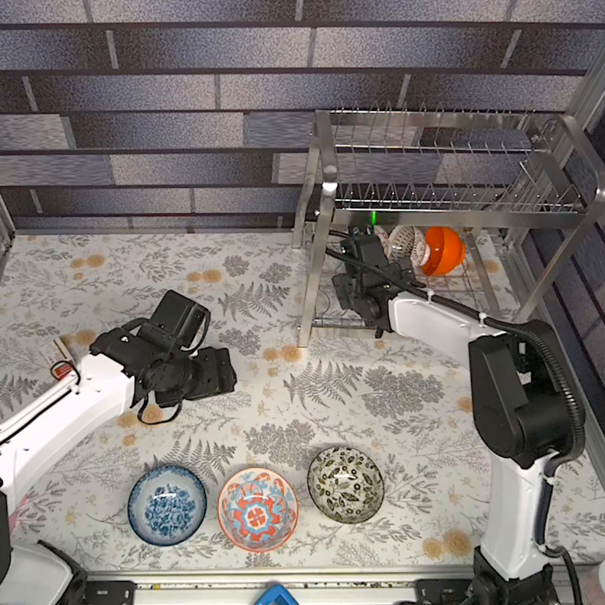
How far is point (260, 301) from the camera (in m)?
1.12
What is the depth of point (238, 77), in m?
0.99
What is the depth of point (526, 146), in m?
0.90
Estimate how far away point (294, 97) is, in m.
1.02
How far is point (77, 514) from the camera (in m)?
0.84
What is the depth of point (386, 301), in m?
0.74
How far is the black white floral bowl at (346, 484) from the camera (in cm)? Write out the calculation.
Real span: about 12.2 cm
Opposite edges: (319, 512), (373, 457)
Apparent span = sqrt((373 - 319)^2 + (512 - 457)^2) = 77 px
Focal length: about 530 px
Depth = focal length * real span / apparent span = 530 * 12.2 / 77 = 84.0 cm
